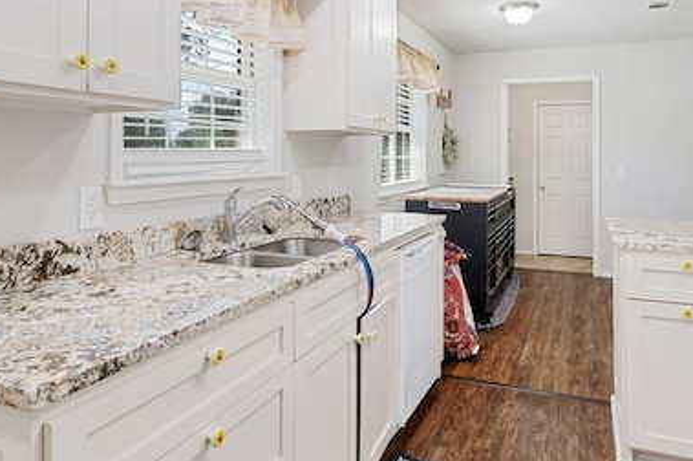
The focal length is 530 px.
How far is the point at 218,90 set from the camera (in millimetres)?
2189

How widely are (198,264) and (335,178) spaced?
4.89 feet

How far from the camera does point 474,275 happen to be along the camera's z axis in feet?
12.9

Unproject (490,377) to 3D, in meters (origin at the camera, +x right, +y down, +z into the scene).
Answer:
(0.82, 0.82, 3.15)

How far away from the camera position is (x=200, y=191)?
6.62 ft

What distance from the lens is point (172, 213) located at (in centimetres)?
190

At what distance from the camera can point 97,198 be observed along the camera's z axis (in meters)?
1.59

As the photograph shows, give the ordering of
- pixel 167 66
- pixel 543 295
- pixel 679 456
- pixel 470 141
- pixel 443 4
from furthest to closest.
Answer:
1. pixel 470 141
2. pixel 543 295
3. pixel 443 4
4. pixel 679 456
5. pixel 167 66

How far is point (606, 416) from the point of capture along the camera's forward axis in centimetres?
270

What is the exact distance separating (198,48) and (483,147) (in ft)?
14.5

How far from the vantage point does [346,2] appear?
2.43m

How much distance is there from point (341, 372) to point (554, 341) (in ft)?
7.99

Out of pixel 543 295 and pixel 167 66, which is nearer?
pixel 167 66

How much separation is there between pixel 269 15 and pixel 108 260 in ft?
3.99

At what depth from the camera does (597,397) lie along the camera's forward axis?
2884 millimetres

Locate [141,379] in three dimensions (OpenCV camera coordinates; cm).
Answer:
(-36, 26, 99)

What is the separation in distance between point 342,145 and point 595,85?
3581 millimetres

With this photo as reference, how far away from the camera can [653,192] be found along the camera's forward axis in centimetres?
526

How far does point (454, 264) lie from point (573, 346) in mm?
1008

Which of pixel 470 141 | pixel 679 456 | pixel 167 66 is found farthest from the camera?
pixel 470 141

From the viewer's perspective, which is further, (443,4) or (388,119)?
(443,4)

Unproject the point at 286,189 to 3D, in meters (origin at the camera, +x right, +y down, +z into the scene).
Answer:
(-0.29, -0.21, 2.57)
